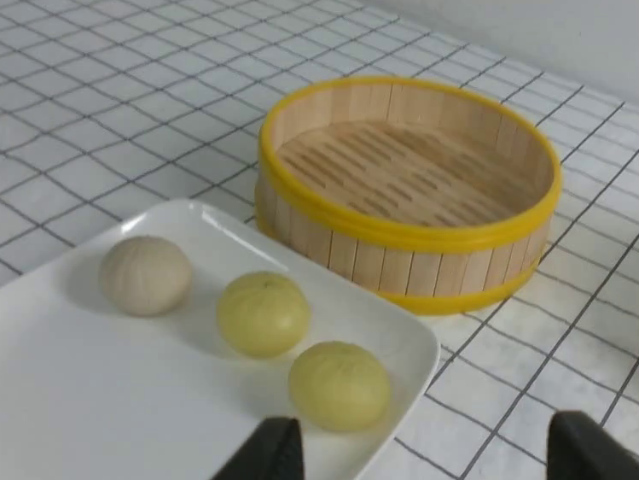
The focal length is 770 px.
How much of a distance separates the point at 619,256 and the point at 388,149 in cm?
19.9

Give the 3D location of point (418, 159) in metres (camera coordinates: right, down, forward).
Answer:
(0.078, -0.064, 0.608)

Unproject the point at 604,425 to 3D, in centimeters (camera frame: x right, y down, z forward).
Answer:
(16.9, 11.0, 44.4)

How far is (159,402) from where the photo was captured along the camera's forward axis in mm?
438

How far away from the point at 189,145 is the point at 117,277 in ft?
0.765

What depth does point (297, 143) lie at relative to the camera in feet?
2.024

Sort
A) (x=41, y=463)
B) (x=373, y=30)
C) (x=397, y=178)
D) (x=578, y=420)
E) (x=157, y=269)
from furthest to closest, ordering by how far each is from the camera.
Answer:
(x=373, y=30) > (x=397, y=178) > (x=157, y=269) > (x=41, y=463) > (x=578, y=420)

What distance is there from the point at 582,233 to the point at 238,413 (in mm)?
323

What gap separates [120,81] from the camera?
30.65 inches

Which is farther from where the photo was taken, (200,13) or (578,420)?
(200,13)

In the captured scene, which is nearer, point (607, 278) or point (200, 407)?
point (200, 407)

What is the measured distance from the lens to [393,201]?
0.561m

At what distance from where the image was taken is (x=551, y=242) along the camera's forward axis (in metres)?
0.593

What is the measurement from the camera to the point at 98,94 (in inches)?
29.66

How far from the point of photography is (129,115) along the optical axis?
28.51 inches

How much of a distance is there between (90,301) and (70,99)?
308mm

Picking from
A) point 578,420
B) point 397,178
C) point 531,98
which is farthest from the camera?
point 531,98

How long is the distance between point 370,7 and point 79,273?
1.911 ft

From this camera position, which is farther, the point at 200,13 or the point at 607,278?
the point at 200,13

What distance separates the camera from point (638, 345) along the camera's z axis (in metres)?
0.502

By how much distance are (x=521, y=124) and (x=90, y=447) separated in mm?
383

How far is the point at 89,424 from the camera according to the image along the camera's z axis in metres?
0.425

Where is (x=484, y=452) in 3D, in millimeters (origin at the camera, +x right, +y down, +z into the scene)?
(92, 119, 425)
